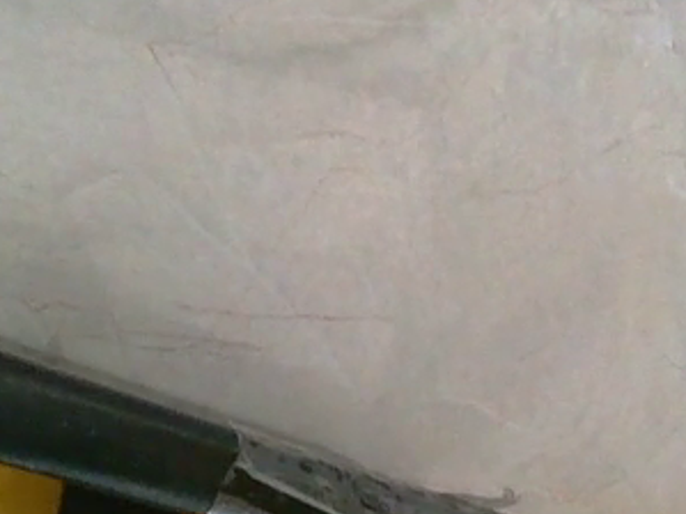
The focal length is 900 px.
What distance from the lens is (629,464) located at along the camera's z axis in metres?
0.236

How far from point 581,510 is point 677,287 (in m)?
0.062

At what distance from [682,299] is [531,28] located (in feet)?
0.274

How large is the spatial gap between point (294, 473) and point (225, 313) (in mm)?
80

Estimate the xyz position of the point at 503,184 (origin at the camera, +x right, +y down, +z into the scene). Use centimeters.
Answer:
(3.5, -1.5, 20.3)

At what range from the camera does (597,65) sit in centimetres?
21.1

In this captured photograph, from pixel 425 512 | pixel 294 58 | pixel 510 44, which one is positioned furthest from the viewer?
pixel 510 44

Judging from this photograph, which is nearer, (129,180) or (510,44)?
(129,180)

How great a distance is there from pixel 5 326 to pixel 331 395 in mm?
68

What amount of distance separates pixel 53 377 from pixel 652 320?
7.22 inches

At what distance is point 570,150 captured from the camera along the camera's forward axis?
211 mm

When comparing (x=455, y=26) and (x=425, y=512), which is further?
(x=455, y=26)

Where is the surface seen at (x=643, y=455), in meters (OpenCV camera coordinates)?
(0.080, 0.053, 0.238)

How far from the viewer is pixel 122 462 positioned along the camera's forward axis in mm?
86

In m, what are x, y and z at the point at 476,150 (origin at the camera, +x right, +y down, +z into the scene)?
(0.028, -0.022, 0.198)

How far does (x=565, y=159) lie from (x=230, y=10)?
0.280ft

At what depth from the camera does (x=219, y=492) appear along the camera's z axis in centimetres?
9.1

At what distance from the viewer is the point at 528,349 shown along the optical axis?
0.213 meters

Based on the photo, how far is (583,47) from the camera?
208 mm

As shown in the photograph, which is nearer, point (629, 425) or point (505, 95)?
point (505, 95)

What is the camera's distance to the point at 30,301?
15.5 centimetres

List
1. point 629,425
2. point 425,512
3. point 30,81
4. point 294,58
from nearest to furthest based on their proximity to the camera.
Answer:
point 425,512 → point 30,81 → point 294,58 → point 629,425

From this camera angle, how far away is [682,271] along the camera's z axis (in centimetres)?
23.5
